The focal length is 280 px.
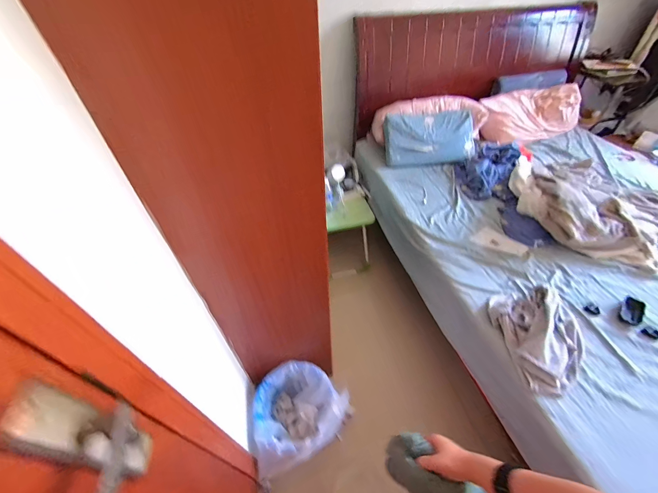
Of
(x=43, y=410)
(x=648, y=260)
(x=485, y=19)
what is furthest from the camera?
(x=485, y=19)

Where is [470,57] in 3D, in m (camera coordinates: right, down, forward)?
(0.895, -1.194, 1.782)

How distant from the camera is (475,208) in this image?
1.36 m

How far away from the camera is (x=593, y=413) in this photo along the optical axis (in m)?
0.72

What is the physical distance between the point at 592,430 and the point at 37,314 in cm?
107.5

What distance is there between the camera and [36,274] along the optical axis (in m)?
0.24

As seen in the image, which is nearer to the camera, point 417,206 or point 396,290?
point 417,206

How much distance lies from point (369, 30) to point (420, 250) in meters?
1.28

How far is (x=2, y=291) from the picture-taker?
8.38 inches

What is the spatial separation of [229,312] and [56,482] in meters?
0.58

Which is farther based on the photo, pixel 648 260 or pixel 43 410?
pixel 648 260

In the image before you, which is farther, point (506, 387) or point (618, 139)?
point (618, 139)

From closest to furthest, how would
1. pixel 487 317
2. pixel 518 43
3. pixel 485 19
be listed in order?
1. pixel 487 317
2. pixel 485 19
3. pixel 518 43

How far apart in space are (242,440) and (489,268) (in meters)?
1.05

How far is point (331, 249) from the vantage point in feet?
5.71

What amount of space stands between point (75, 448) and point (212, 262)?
17.33 inches

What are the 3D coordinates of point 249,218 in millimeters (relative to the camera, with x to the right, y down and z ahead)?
(-172, -59, 607)

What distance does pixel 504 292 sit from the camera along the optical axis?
39.17 inches

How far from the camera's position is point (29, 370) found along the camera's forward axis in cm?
22.2

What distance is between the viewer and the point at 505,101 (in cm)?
192.1

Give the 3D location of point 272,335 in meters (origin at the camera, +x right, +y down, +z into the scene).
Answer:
(-0.184, 0.291, 0.920)

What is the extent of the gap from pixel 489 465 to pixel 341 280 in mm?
1294

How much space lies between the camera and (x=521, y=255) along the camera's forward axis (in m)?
1.10
